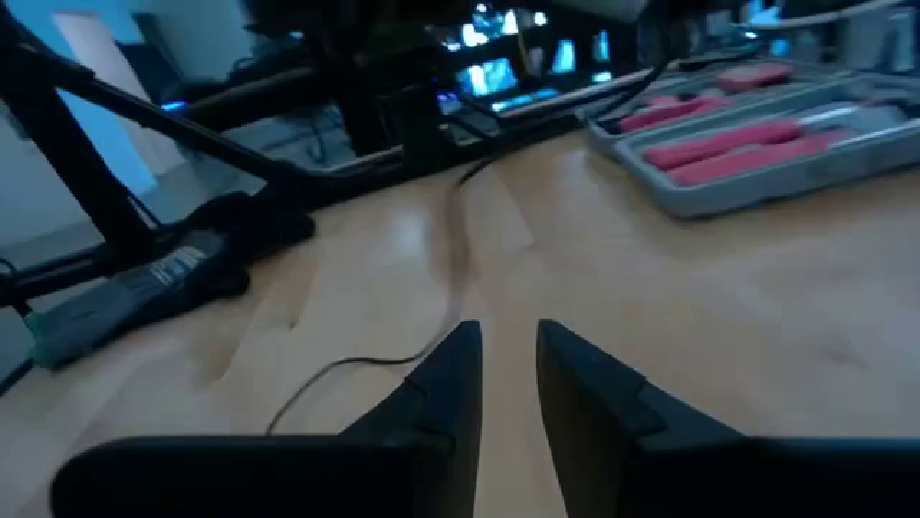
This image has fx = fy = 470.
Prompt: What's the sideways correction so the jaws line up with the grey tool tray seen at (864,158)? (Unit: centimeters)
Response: Right 22.6 cm

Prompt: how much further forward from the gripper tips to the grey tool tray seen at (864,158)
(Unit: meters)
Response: 0.183 m

